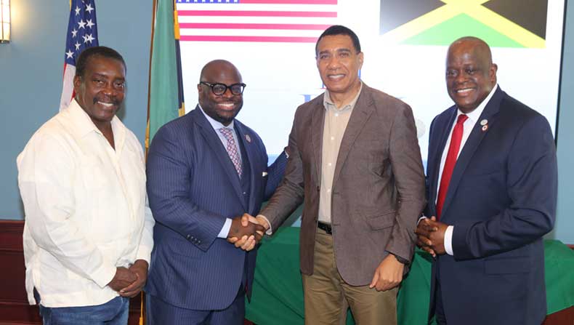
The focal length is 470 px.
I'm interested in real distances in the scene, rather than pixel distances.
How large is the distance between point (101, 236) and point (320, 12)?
2.48 meters

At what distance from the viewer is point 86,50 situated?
207 centimetres

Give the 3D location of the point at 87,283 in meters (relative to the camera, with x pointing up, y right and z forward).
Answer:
(-0.50, -0.82, 1.94)

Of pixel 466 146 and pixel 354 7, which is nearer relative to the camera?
pixel 466 146

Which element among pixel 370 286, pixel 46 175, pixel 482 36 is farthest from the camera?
pixel 482 36

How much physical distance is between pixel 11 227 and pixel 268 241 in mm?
2256

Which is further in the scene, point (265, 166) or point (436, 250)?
point (265, 166)

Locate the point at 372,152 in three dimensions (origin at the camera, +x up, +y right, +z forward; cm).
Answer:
(5, 39, 216)

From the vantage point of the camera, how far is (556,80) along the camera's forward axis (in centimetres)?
356

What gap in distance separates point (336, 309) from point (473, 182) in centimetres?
95

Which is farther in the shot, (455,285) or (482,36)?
(482,36)

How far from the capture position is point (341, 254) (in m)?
2.21

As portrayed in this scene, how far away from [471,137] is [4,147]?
145 inches

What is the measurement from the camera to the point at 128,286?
204 cm

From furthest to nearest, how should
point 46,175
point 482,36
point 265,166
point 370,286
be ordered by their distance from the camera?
point 482,36 → point 265,166 → point 370,286 → point 46,175

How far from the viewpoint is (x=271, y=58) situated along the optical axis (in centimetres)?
372

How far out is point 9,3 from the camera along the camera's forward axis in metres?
3.79

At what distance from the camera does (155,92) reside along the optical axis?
3299mm

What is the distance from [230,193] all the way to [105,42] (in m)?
2.25

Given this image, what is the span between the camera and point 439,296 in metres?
2.30

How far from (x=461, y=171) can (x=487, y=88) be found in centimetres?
42

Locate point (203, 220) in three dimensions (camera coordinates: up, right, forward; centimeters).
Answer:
(-27, -39, 220)

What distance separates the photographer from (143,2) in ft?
12.5
